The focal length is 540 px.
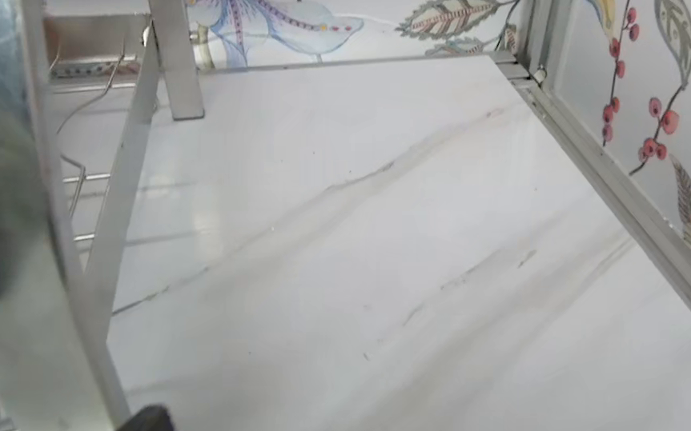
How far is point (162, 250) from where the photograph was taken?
1.001 feet

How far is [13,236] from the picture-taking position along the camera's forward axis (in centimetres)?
11.2

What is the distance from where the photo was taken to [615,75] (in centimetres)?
41.4

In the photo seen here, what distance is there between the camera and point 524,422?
23.1cm

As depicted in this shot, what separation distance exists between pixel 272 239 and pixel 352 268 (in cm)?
4.8

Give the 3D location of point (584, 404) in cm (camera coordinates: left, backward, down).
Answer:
(-10.5, -23.5, 7.6)

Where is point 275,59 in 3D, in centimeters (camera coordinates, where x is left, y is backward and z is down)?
(6.2, -49.1, -13.6)

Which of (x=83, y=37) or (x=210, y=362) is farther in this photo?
(x=83, y=37)

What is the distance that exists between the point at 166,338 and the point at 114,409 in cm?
12.3

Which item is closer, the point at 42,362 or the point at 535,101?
the point at 42,362

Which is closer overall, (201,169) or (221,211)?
(221,211)

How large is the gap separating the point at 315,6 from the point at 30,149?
40.7cm

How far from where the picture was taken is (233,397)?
0.25 m

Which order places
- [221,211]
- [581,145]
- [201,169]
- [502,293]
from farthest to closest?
[581,145], [201,169], [221,211], [502,293]

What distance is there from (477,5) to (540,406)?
14.75 inches

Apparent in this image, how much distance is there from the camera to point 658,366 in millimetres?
244

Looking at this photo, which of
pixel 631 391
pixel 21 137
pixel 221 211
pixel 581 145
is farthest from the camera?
pixel 581 145

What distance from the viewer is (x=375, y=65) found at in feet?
1.48

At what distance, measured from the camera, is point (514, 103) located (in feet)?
1.34

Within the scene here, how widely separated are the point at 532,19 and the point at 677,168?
200mm

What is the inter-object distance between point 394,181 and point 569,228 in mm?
112

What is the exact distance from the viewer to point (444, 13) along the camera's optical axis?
494mm

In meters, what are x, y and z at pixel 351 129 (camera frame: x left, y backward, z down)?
(-0.005, -0.384, -0.060)
